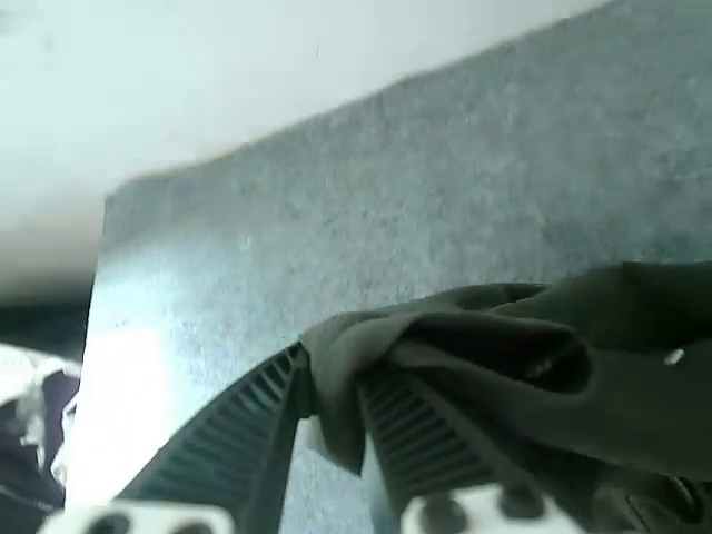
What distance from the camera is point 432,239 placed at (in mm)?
403

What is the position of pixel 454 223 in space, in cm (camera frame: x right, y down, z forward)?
(8.0, -3.6, 40.0)

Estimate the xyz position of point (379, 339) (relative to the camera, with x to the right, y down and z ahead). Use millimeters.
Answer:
(6, 17, 119)

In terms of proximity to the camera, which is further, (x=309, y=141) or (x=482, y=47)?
(x=309, y=141)

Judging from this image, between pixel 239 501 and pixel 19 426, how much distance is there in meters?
0.585

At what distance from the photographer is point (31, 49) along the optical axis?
1.354 feet

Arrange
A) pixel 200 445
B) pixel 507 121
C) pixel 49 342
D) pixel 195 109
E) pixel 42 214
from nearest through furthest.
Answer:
pixel 200 445 → pixel 507 121 → pixel 195 109 → pixel 42 214 → pixel 49 342

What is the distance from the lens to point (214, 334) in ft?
1.513

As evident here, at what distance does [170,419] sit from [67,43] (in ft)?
1.079

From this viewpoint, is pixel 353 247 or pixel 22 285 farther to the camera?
pixel 22 285

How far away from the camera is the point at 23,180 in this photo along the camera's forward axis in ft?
1.833

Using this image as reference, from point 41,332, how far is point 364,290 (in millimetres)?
537

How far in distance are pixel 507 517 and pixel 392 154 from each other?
0.400 meters

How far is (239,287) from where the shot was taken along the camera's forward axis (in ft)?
1.535

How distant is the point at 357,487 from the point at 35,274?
23.44 inches

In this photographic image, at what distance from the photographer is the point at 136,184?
570 mm

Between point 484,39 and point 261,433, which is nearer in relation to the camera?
point 261,433

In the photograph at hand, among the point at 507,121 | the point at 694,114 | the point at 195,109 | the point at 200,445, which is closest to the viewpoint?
the point at 200,445

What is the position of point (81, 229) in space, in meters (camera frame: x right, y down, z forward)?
(-0.348, -0.049, 0.645)

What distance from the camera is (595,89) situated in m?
0.390

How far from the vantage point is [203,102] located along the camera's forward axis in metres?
0.480

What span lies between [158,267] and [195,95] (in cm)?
17.7

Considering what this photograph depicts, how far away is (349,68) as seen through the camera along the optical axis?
455mm
